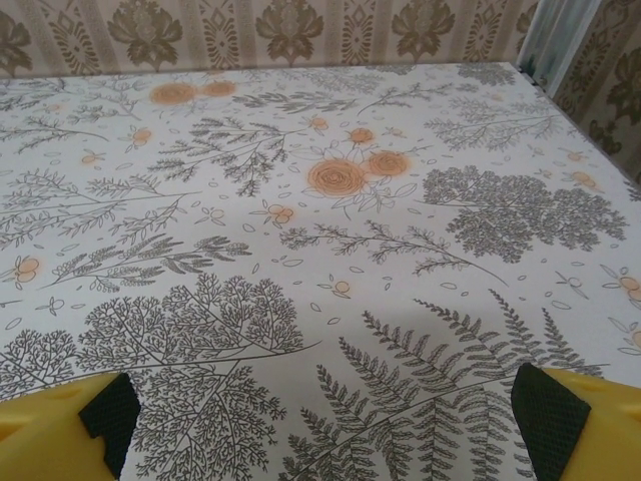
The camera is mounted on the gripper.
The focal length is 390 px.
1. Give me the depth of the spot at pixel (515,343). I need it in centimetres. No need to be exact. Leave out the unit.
19
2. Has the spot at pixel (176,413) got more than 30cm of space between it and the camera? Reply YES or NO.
NO.
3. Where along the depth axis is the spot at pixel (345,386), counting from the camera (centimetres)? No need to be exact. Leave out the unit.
18
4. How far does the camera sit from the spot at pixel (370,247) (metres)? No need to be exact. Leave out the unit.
0.23
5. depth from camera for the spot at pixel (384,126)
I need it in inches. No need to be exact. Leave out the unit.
13
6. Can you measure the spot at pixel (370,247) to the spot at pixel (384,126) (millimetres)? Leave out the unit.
133
